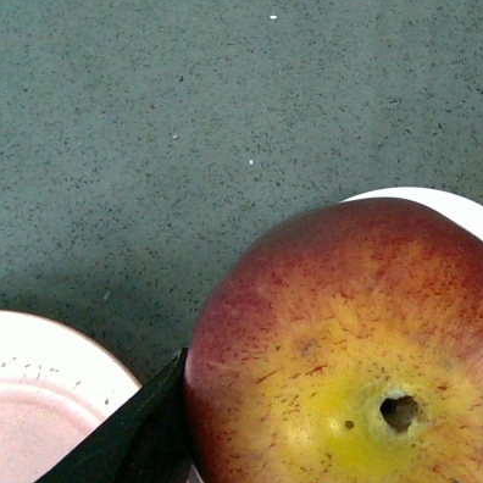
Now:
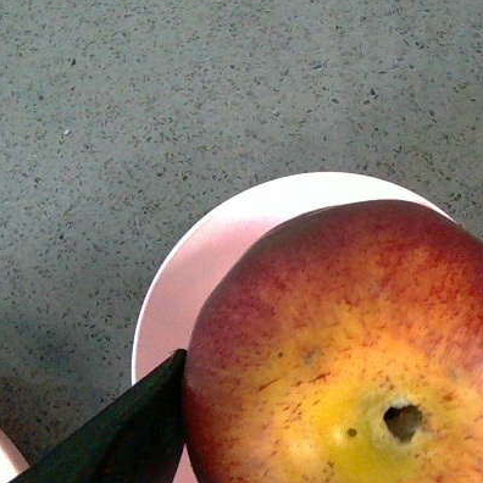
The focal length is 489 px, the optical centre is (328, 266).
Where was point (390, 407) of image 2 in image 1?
moved
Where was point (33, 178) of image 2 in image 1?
[145, 174]
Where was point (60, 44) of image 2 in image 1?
[169, 63]
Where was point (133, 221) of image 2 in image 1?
[232, 216]
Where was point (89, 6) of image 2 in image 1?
[195, 33]
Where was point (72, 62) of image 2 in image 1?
[180, 79]
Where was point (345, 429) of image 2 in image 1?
moved
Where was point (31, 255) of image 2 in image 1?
[142, 238]
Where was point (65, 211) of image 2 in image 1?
[173, 203]
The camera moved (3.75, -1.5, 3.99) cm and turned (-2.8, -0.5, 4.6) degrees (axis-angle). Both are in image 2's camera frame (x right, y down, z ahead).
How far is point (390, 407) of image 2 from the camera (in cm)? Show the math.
Match in image 1: it moved, so can't triangulate
Estimated depth ≈ 7.4 cm
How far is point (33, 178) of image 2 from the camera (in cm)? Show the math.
Match in image 1: (145, 174)
Lens distortion: small
With the camera's turn undone = (145, 174) rotated by (2.8, 0.5, -4.6) degrees = (140, 164)
Disparity in x = 140 - 33 = 107 px
Pixels from centre = 140 - 328 = -188 px
Depth = (focal length · move right - pixels from centre · move ahead) / disparity = (489 · 3.75 - (-188) · 3.99) / 107 = (1833.75 - (-750.12)) / 107 = 2583.87 / 107 = 24.1 cm
